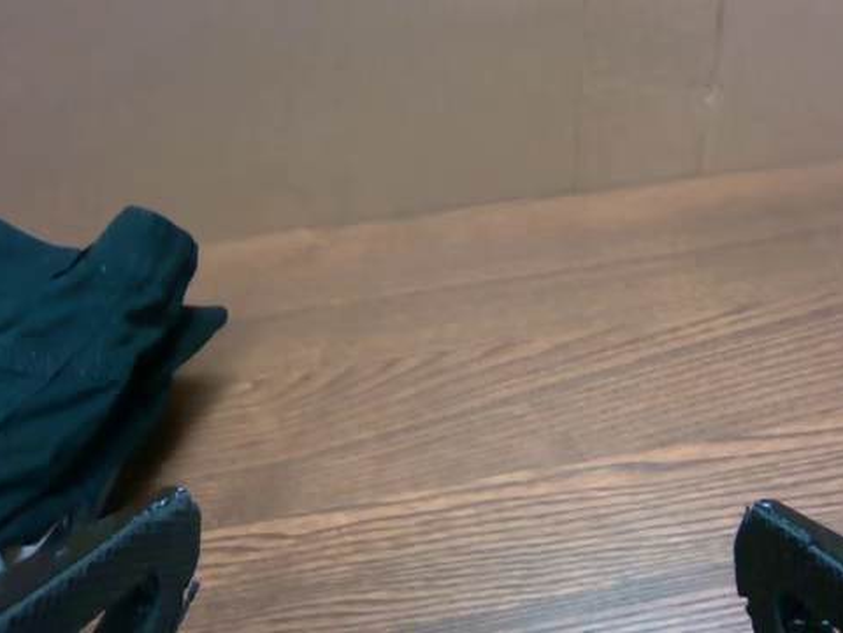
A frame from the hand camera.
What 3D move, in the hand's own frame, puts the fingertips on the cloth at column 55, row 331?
left: 19.1 cm, down: 4.7 cm and forward: 15.9 cm
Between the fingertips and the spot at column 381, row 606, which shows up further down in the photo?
the spot at column 381, row 606
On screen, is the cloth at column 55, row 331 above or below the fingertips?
above
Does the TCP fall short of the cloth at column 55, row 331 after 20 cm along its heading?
no
